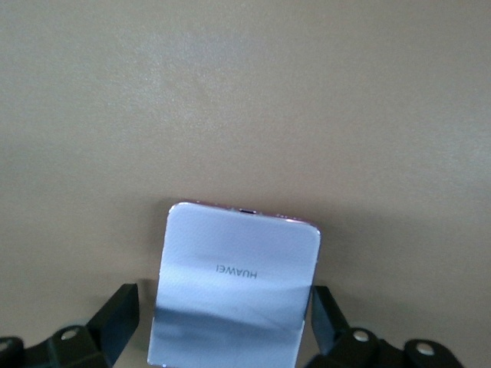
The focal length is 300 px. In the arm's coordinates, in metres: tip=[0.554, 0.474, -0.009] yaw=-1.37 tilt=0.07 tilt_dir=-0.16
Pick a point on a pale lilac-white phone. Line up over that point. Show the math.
Pale lilac-white phone: at (238, 267)
Where the gripper would land: (227, 293)
Error right in the picture: about 0.007 m
Error up in the picture: about 0.022 m
Picture right, in the arm's axes = (cos(yaw), sin(yaw)) = (cos(-1.37), sin(-1.37)) = (0.199, -0.980)
Picture up, in the arm's axes = (-sin(yaw), cos(yaw)) = (0.980, 0.199)
Move = error right * picture right + error up * picture up = 0.007 * (0.199, -0.980) + 0.022 * (0.980, 0.199) = (0.023, -0.002) m
Target = tip + move = (0.554, 0.474) + (0.023, -0.002) = (0.577, 0.472) m
Length of the move = sqrt(0.023^2 + (-0.002)^2) = 0.023 m
Lined up before moving (within 0.02 m)? 0.023 >= 0.02, so no
